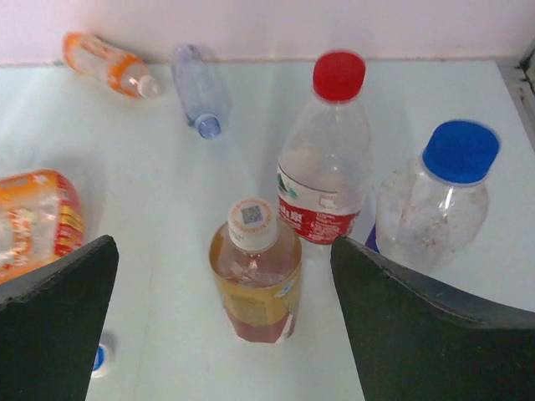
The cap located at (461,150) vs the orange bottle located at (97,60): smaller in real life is the cap.
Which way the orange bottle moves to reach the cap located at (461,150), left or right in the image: right.
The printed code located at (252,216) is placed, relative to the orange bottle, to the right in this shot.
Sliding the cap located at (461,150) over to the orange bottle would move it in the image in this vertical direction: up.
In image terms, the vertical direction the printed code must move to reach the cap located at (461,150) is up.
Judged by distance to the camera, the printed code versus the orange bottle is closer.
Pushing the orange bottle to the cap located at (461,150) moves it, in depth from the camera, closer
